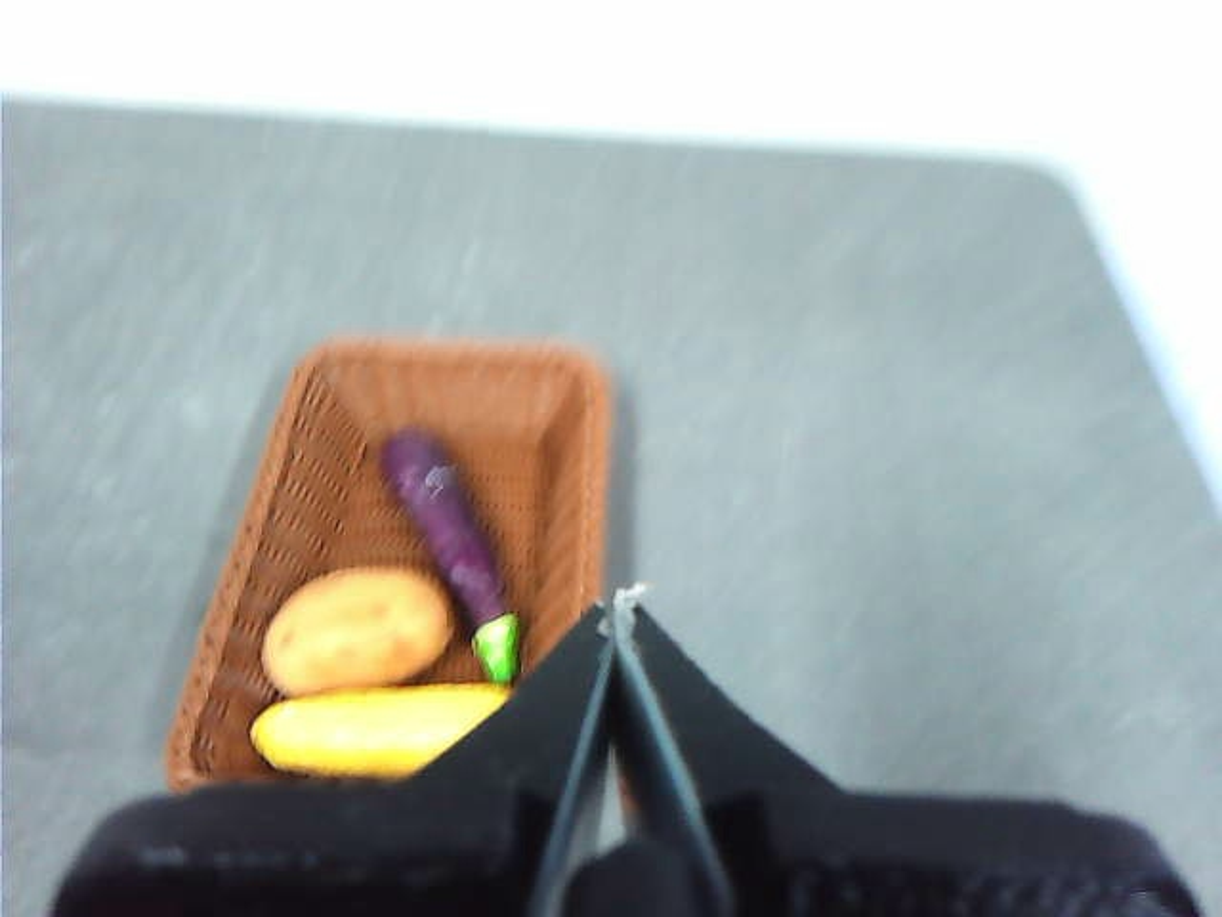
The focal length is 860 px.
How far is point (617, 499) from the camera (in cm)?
55.8
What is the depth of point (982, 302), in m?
0.687
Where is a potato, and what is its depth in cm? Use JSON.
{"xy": [358, 627], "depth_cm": 42.2}
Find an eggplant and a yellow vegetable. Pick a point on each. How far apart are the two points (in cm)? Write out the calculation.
Eggplant: at (449, 537), depth ≈ 47.8 cm
Yellow vegetable: at (373, 726), depth ≈ 41.2 cm
Gap in the image plane ≈ 8.7 cm
Depth gap = 47.8 − 41.2 = 6.6 cm
Distance = √(gap in the image plane² + depth gap²) = √(8.7² + 6.6²) = 10.9 cm
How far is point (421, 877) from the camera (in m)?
0.053
